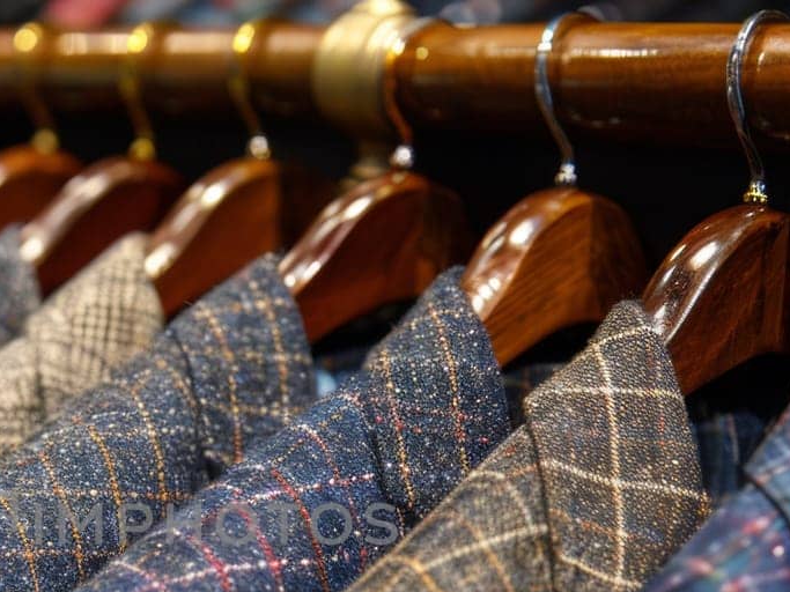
The metal hanger hook at (395, 86) sits 115.0 cm from the camera.
The distance between the lens and point (91, 333) is 114.4 cm.
The vector from the wooden hanger at (750, 274) to the metal hanger hook at (395, 86) has a length of 21.6 cm.
The wooden hanger at (750, 274) sits 99.9 cm from the camera.
Measured from the camera, the hanger hook at (738, 102) is 100.1 cm away.
Of point (597, 385) and point (703, 172), the camera is closer to point (597, 385).
A straight line from the hanger hook at (738, 102) to point (425, 408) would be 16.8 cm long.
The distance between the camera and point (425, 408) comes out to 99.3 cm.
